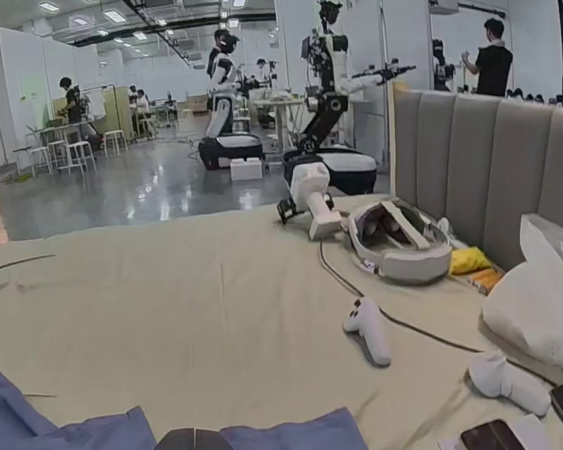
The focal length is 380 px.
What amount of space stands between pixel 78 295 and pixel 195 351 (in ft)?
1.116

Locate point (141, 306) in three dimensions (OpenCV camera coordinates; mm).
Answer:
(-260, 153, 658)

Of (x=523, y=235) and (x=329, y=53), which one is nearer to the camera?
(x=523, y=235)

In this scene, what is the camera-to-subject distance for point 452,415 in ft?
1.339

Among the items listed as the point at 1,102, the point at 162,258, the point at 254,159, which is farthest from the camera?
the point at 1,102

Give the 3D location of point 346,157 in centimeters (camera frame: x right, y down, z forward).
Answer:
(50.7, -51.5, 284.6)

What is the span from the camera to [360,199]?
4.090ft

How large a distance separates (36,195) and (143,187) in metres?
1.570

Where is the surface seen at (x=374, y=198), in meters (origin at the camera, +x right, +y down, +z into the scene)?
(0.315, -0.093, 1.263)

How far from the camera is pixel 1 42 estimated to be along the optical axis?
5.157 meters

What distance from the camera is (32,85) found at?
6041mm

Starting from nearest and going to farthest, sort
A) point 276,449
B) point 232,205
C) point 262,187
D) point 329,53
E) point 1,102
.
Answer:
point 276,449 < point 329,53 < point 232,205 < point 262,187 < point 1,102

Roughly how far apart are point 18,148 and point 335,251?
7.154 metres

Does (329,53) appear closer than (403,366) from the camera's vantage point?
No

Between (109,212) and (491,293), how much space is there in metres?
3.058

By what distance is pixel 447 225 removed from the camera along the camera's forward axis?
0.859 meters

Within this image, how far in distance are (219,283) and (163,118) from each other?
23.315 feet

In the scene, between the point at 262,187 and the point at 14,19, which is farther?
the point at 14,19

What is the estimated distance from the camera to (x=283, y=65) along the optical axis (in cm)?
588.3

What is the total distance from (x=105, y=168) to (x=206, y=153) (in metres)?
1.934

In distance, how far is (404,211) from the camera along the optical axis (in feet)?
2.884

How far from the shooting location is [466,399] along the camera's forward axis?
17.02 inches

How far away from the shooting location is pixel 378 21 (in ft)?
10.895
